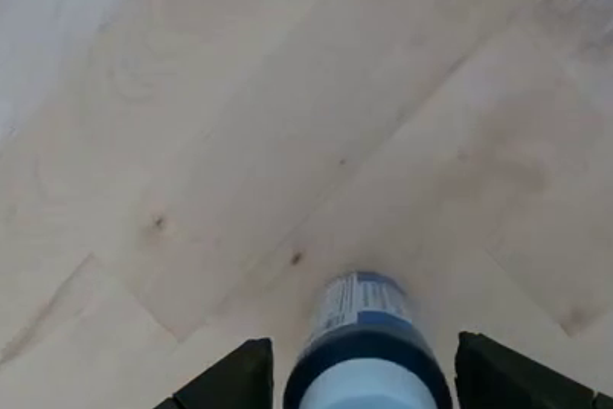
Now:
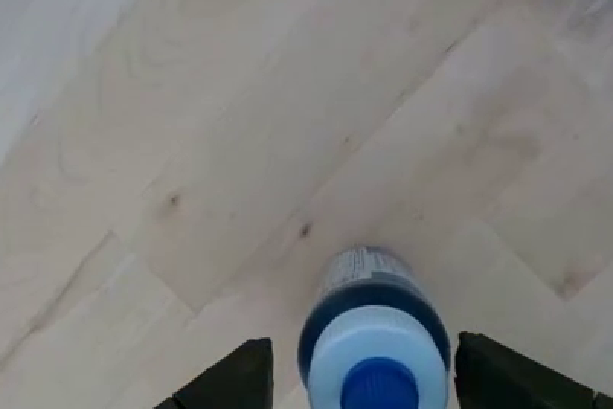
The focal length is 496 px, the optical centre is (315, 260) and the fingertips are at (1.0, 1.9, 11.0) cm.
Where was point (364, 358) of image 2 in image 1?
out of view
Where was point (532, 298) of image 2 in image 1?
[540, 333]
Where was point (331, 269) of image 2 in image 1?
[325, 298]
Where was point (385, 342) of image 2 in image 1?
[378, 408]
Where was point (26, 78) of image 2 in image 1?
[2, 90]
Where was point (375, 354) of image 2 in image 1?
out of view
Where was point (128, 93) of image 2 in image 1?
[110, 108]
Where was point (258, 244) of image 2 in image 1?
[247, 270]
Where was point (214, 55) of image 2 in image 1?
[202, 68]
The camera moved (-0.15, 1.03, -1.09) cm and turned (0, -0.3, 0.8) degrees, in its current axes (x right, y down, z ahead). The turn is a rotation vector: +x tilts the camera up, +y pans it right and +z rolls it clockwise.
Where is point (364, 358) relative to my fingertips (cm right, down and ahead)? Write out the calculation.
Same point in image 1: out of view, so can't triangulate
Depth by eye: about 9.1 cm
Right of the camera = (x - centre x) * depth / focal length = (364 - 315) * 9.1 / 496 = 0.9 cm
Down from the camera = (y - centre y) * depth / focal length = (358 - 260) * 9.1 / 496 = 1.8 cm
Offset = (right, down, depth) - fingertips = (0.9, 1.8, 9.1) - (1.0, 1.9, 11.0) = (-0.1, -0.1, -1.9) cm
Would closing now pinch that exact spot? yes
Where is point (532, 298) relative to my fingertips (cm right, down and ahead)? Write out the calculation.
Same point in image 1: (540, 333)
Lens distortion: small
With the camera's turn undone = (540, 333) rotated by (0, 0.3, -0.8) degrees = (544, 330)
Disparity in y = 330 - 298 = 32 px
Pixels from centre = 330 - 260 = 70 px
Depth = (focal length * move down - pixels from centre * move ahead) / disparity = (496 * 1.03 - 70 * (-1.09)) / 32 = (510.88 - (-76.3)) / 32 = 587.18 / 32 = 18.3 cm
Right of the camera = (x - centre x) * depth / focal length = (532 - 315) * 18.3 / 496 = 8.0 cm
Down from the camera = (y - centre y) * depth / focal length = (298 - 260) * 18.3 / 496 = 1.4 cm
Offset = (right, down, depth) - fingertips = (8.0, 1.4, 18.3) - (1.0, 1.9, 11.0) = (7.0, -0.5, 7.3) cm
Would closing now pinch that exact spot? no
